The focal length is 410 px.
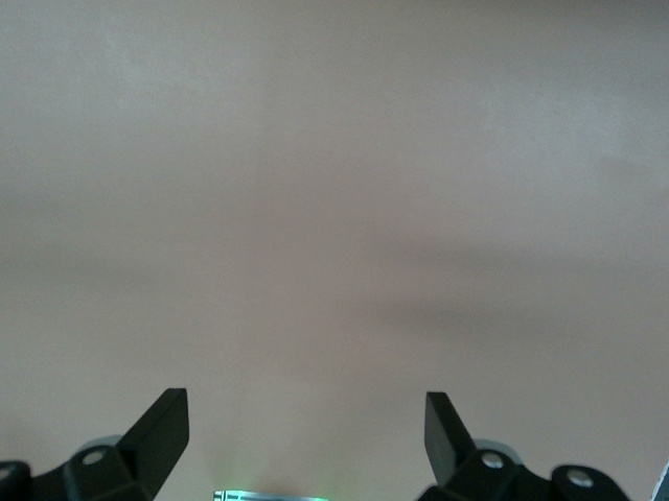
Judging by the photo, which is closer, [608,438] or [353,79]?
[353,79]

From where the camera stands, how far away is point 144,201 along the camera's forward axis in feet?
1.789

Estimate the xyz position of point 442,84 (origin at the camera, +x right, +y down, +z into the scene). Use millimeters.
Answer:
(137, -218, 522)

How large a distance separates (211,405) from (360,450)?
9.98 inches

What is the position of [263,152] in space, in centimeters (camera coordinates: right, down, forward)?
(-9.7, -13.1, 53.4)

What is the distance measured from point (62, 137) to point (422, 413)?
0.658 m

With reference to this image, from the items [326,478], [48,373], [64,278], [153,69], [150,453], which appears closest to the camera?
[150,453]

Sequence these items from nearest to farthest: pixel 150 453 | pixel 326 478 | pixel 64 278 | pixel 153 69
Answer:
pixel 150 453 < pixel 153 69 < pixel 64 278 < pixel 326 478

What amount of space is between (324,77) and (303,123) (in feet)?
0.206

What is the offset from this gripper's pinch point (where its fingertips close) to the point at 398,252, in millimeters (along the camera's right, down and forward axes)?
(99, -60, 415)

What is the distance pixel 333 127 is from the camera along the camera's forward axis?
530mm

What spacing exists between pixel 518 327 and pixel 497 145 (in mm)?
278

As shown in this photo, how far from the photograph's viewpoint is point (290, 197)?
21.71 inches

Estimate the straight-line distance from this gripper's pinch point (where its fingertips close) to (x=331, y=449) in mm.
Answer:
567

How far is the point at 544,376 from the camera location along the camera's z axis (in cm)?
64.5

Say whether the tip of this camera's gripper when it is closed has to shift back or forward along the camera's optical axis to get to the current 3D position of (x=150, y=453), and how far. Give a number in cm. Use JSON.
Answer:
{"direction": "back", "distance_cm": 4.4}

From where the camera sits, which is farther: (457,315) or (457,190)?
(457,315)

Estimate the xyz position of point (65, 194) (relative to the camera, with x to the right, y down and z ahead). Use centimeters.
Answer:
(-36.5, -7.7, 53.9)

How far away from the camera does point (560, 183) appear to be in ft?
1.848

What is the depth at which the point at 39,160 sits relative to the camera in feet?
1.726

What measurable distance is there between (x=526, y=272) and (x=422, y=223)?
0.177 m

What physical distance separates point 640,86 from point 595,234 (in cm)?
20.4

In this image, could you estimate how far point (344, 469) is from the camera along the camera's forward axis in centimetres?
67.7

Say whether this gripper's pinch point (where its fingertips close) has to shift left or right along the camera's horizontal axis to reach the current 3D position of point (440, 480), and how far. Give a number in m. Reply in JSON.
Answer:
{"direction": "right", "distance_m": 0.045}

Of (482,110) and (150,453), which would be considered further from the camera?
(482,110)

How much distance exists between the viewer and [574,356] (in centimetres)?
63.8

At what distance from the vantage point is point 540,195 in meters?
0.567
